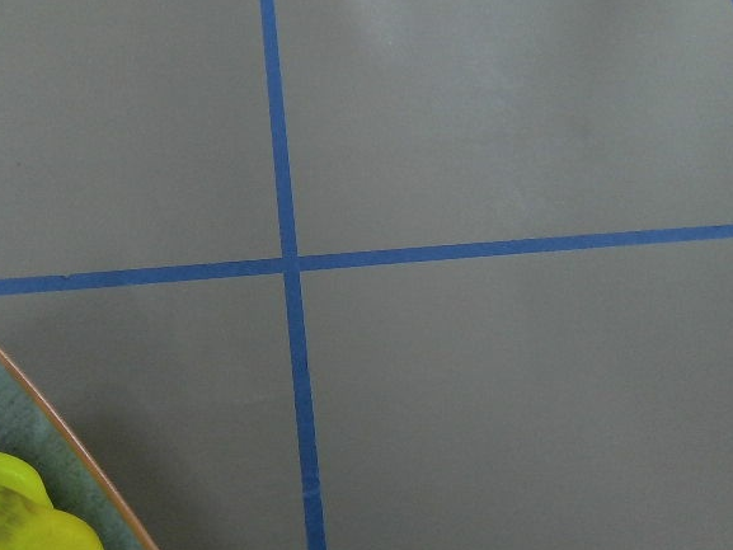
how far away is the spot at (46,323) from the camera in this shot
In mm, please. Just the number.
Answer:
347
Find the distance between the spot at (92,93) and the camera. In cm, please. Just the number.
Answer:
40.1
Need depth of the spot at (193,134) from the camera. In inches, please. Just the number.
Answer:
15.7
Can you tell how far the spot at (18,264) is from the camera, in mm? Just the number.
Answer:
356
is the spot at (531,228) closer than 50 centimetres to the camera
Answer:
Yes
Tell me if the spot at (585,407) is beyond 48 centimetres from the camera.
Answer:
No
